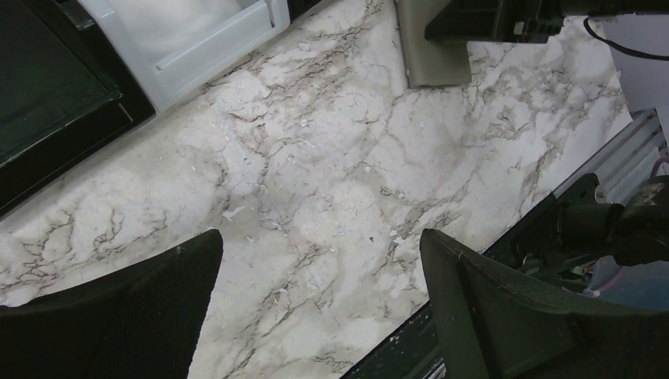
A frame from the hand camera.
Nearer to camera: the spot at (464, 69), or the spot at (157, 124)?
the spot at (157, 124)
Nearer to camera: the spot at (324, 61), or the spot at (147, 107)?
the spot at (147, 107)
Nearer to camera: the spot at (441, 87), or the spot at (209, 278)?
the spot at (209, 278)
what depth is the spot at (70, 279) at
In mm, please.
222 mm
